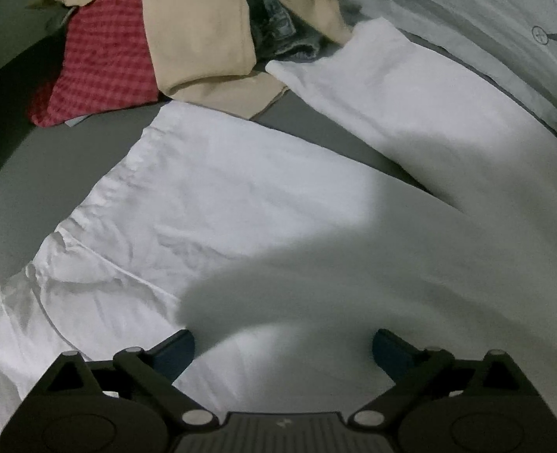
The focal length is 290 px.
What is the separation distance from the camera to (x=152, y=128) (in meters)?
0.241

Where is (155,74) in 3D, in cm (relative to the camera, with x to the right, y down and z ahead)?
(-12.2, -15.6, 24.8)

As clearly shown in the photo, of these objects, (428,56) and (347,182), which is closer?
(347,182)

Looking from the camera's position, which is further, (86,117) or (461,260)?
(86,117)

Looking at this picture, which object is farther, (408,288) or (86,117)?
(86,117)

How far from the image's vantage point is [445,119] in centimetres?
23.6

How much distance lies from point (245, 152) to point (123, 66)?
0.191 m

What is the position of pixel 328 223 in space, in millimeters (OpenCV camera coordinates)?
(32, -2, 184)

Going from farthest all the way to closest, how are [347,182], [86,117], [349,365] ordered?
[86,117] > [347,182] > [349,365]

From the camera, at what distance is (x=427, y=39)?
1.275 ft

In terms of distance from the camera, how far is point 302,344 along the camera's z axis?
0.474ft

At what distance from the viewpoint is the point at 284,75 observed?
26.7cm

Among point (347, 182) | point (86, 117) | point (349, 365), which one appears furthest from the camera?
point (86, 117)

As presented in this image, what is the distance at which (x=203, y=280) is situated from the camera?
16.6 centimetres

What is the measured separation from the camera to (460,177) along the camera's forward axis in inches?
7.94

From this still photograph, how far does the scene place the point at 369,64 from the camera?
285 millimetres

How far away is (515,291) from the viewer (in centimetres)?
15.1

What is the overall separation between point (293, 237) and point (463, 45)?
45.7 centimetres

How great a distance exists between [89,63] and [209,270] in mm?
309

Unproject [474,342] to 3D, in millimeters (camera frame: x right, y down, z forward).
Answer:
(120, 67, 138)

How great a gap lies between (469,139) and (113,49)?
15.04 inches

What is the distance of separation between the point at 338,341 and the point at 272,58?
30.9 centimetres

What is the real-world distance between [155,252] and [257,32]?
0.274 meters
